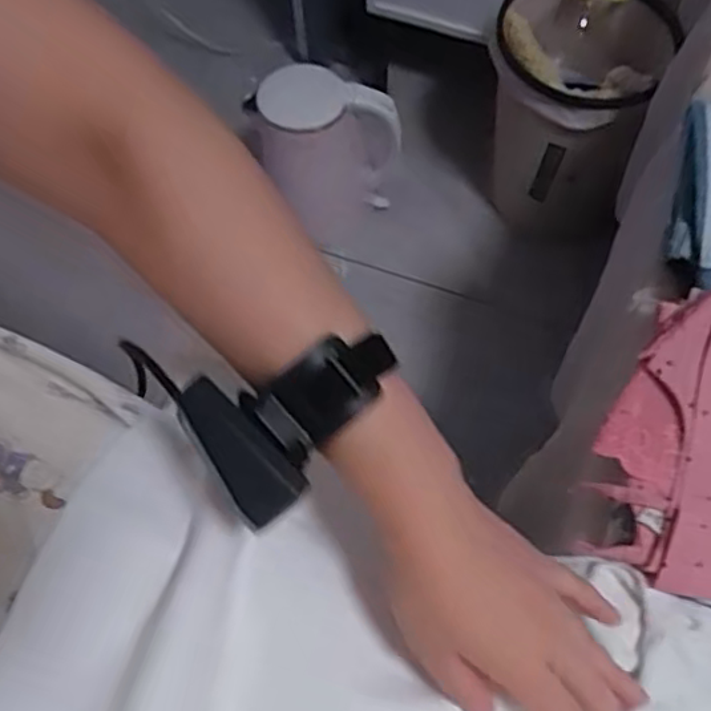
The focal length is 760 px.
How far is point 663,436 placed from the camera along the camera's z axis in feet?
1.411

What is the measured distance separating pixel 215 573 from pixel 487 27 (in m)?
0.995

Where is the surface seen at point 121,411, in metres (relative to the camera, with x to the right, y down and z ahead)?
(-0.133, 0.036, 0.468)

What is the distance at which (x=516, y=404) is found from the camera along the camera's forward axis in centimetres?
99.0

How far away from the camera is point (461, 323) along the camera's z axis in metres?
1.132

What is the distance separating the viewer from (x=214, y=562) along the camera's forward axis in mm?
401

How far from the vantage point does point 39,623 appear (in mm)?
388

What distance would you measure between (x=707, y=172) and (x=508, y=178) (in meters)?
0.616

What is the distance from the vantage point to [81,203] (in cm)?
32.7

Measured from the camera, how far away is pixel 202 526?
0.407 metres

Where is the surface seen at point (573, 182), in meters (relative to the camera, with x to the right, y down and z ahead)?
(0.319, -0.244, 1.083)

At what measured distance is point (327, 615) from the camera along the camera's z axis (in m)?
0.398

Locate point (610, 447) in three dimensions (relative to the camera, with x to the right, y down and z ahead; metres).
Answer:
(0.156, 0.057, 0.440)

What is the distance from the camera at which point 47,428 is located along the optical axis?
44.6cm
